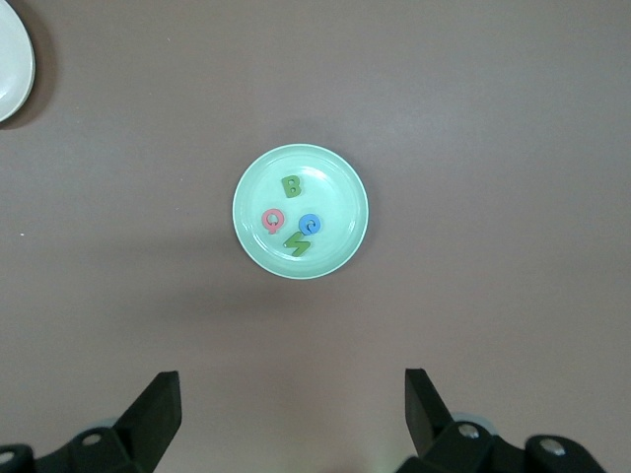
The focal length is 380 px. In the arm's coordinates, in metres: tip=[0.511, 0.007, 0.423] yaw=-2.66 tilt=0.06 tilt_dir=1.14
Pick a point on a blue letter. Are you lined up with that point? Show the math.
Blue letter: at (308, 225)
Where the gripper would land: (321, 234)
Offset right in the picture ≈ -0.020 m
Offset up in the picture ≈ 0.015 m
Picture right, in the arm's axes = (cos(yaw), sin(yaw)) = (cos(-2.66), sin(-2.66)) = (-0.886, -0.463)
Picture up, in the arm's axes = (-sin(yaw), cos(yaw)) = (0.463, -0.886)
Move = offset right × picture right + offset up × picture up = -0.020 × (-0.886, -0.463) + 0.015 × (0.463, -0.886) = (0.025, -0.004) m
Target = tip + move = (0.511, 0.007) + (0.025, -0.004) = (0.536, 0.003) m
Length of the move = √(0.025² + (-0.004)²) = 0.025 m
Lined up (within 0.02 m)? 0.025 ≥ 0.02, so no
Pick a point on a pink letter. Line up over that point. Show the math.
Pink letter: at (273, 220)
Where the gripper would land: (321, 234)
Offset right in the picture ≈ -0.072 m
Offset up in the picture ≈ 0.023 m
Picture right, in the arm's axes = (cos(yaw), sin(yaw)) = (cos(-2.66), sin(-2.66)) = (-0.886, -0.463)
Picture up, in the arm's axes = (-sin(yaw), cos(yaw)) = (0.463, -0.886)
Move = offset right × picture right + offset up × picture up = -0.072 × (-0.886, -0.463) + 0.023 × (0.463, -0.886) = (0.074, 0.013) m
Target = tip + move = (0.511, 0.007) + (0.074, 0.013) = (0.585, 0.020) m
Length of the move = √(0.074² + 0.013²) = 0.075 m
Lined up to begin with (within 0.02 m)? 0.075 ≥ 0.02, so no
